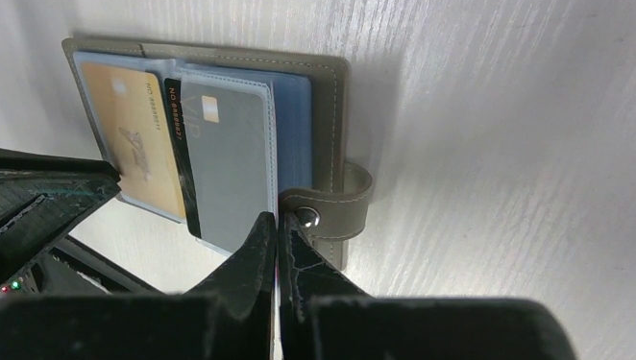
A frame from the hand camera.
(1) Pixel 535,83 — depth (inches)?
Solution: around 4.9 in
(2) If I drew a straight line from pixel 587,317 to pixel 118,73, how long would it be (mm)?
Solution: around 212 mm
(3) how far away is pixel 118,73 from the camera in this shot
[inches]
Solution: around 7.3 in
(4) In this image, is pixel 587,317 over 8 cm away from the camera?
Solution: yes
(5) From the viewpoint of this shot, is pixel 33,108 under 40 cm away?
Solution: yes
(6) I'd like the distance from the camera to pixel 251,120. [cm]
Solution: around 15.7 cm
